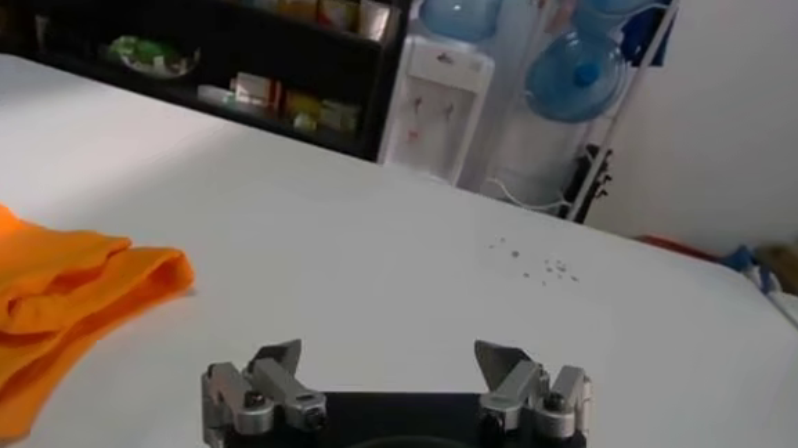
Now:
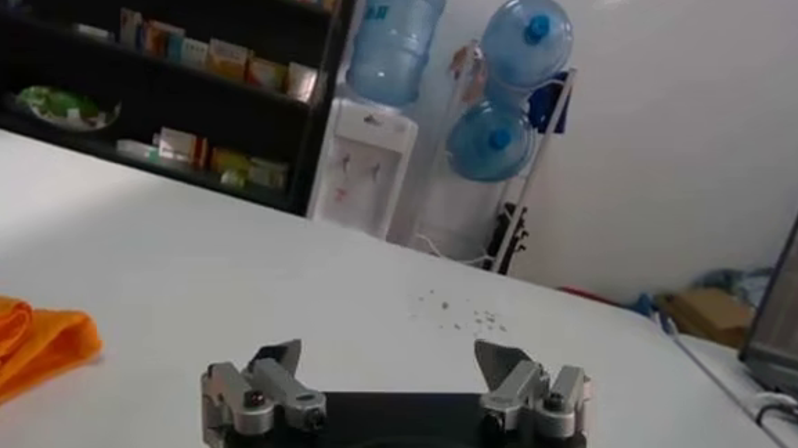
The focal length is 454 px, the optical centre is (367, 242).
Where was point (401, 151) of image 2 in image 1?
[476, 91]
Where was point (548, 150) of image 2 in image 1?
[641, 85]
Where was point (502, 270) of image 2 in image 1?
[579, 217]
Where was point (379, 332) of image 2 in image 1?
[448, 278]
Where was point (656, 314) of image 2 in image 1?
[755, 268]
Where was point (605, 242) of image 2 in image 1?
[700, 188]
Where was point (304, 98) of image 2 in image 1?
[376, 37]
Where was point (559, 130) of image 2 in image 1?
[657, 62]
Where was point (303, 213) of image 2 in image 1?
[374, 158]
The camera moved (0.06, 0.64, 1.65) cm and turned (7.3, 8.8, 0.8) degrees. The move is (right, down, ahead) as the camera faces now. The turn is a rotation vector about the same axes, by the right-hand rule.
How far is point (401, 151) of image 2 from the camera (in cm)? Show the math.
In image 1: (476, 91)
Lens distortion: small
Without the rotation = (476, 91) rotated by (-7.3, -8.8, -0.8) degrees = (400, 155)
Parallax in y = 155 - 151 = 4 px, too small to triangulate
Depth by eye: about 153.4 cm
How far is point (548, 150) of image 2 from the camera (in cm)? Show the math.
In image 1: (641, 85)
Lens distortion: small
Without the rotation = (641, 85) rotated by (-7.3, -8.8, -0.8) degrees = (545, 153)
Parallax in x = 545 - 548 = -3 px, too small to triangulate
Depth by eye: about 188.2 cm
